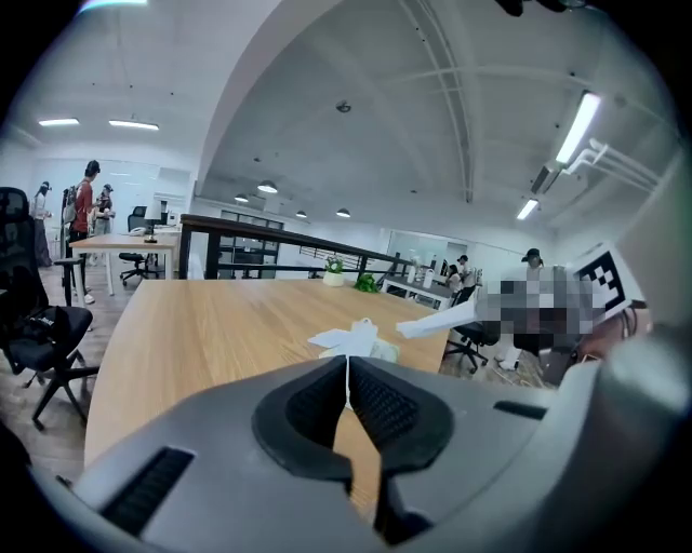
I want to know how far the spot @ x=438, y=320 is from the camera. No need to be exact.

Roughly 226 millimetres

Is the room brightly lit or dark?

Brightly lit

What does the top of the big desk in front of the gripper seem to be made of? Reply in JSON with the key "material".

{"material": "wood"}

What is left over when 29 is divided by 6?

5

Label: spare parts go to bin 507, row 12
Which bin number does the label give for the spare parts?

Bin 507

I'd like the distance from the camera to the spot @ x=366, y=344. No need to be exact.

Roughly 251 millimetres

How far back from the lens is the wooden table @ x=195, y=324? No need to be exact.

Roughly 293 millimetres

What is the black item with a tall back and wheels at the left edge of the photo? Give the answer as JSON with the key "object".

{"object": "office chair"}

